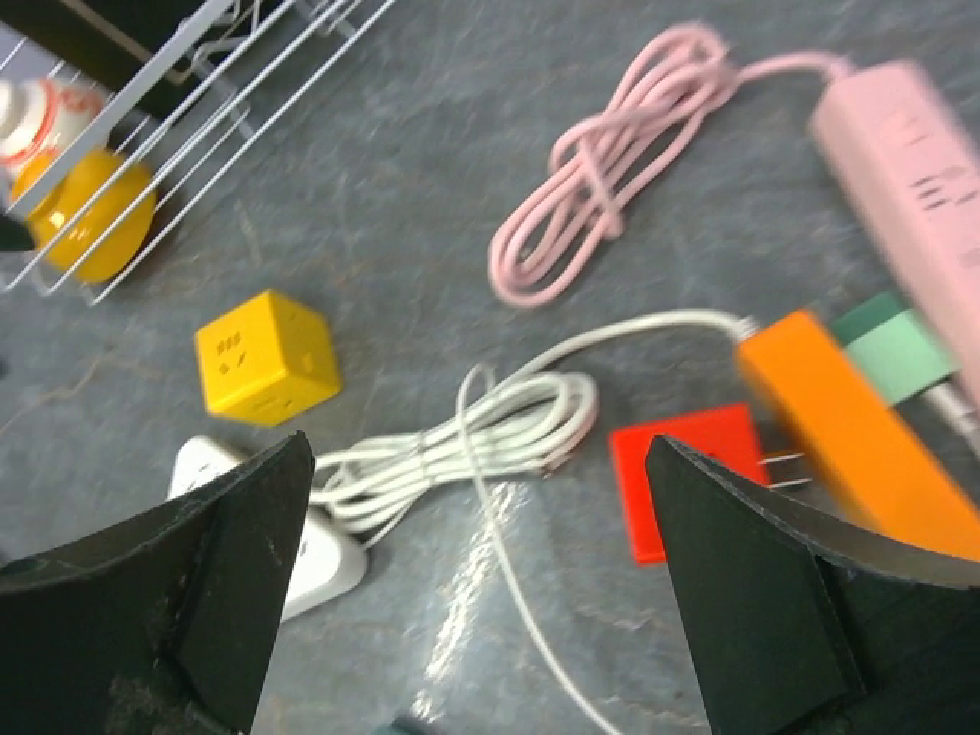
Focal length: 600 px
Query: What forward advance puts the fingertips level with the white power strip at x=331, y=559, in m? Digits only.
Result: 0.053
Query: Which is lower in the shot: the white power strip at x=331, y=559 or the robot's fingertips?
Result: the white power strip at x=331, y=559
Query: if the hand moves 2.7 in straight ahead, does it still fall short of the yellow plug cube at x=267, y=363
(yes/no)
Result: yes
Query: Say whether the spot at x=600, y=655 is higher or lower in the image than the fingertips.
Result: lower
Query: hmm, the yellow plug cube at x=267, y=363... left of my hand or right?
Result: left
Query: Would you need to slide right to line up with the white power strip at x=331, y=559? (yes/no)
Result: no
